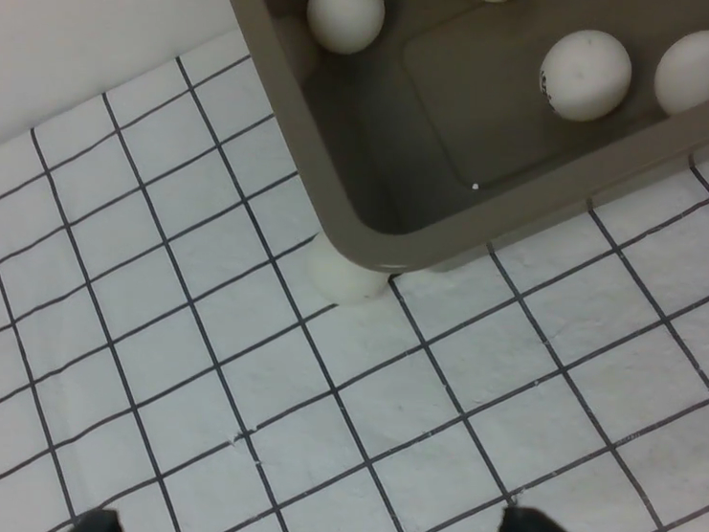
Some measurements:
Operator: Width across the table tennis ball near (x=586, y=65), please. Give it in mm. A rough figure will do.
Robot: I'd put it at 39 mm.
